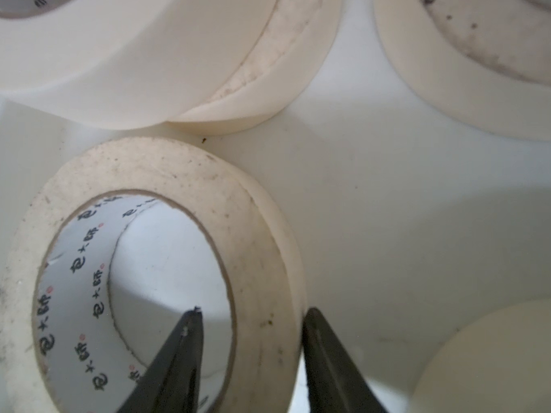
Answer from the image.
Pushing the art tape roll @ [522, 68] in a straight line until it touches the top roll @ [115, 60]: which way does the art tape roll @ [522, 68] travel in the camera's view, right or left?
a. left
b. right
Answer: a
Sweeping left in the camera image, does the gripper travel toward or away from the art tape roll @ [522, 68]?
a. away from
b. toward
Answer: a
